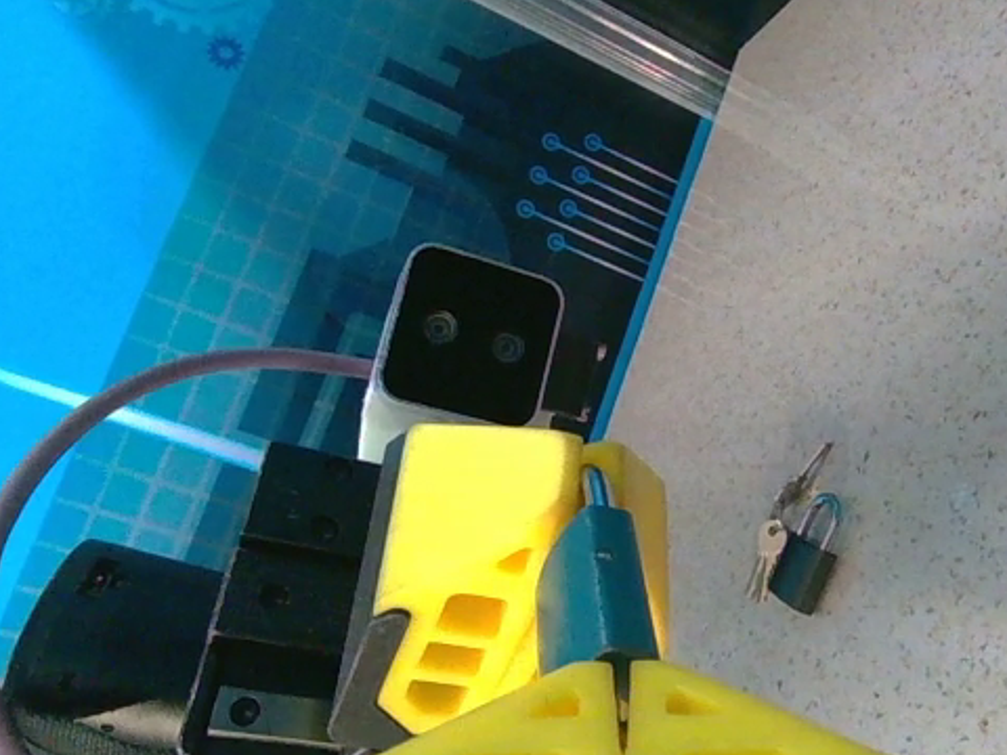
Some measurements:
How far is the padlock @ (804, 569) from me, looking through this camera?
Answer: 34.8 cm
What would the padlock @ (804, 569) measure tip to tip?
Answer: 5.0 cm
In this picture, how far from the camera is the key @ (770, 533)?
Answer: 39.9 cm
Any idea how far the key @ (770, 533) is from the padlock @ (804, 569)?
Answer: 5.2 cm
